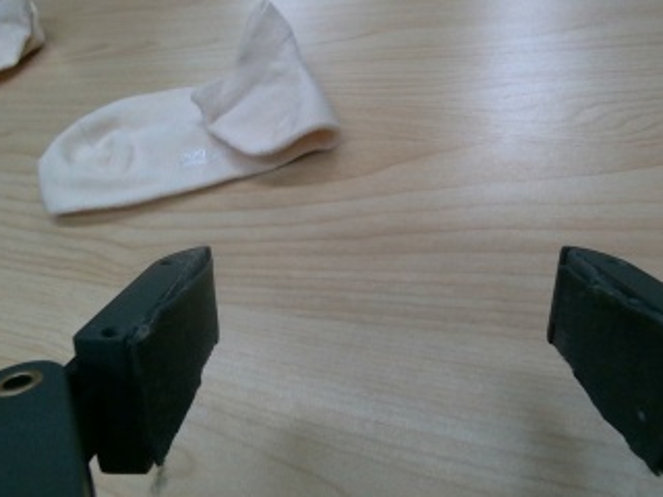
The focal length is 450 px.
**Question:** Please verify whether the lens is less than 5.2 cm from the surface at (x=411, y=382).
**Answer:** no

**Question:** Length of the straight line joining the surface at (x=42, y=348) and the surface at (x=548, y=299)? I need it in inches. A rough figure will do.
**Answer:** about 6 in

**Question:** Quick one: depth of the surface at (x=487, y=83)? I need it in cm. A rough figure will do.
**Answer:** about 20 cm

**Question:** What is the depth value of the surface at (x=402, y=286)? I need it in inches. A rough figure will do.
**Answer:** about 5 in

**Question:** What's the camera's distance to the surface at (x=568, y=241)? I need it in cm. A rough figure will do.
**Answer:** about 14 cm

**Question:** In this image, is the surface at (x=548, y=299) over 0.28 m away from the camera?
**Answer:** no

